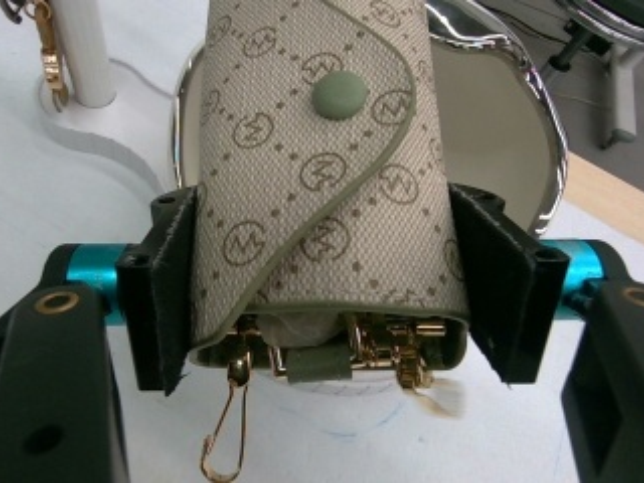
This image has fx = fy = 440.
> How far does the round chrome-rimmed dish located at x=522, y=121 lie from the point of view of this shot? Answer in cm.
Depth: 15.8 cm.
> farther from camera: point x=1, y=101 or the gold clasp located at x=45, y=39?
I'd go with point x=1, y=101.
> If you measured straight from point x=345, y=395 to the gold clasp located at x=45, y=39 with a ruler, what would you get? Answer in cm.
Somewhere around 19.9 cm.
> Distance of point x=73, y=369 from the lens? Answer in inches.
Its depth is about 2.1 in.
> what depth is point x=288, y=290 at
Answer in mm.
Somewhere near 81 mm.
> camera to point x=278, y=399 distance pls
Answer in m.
0.180 m.
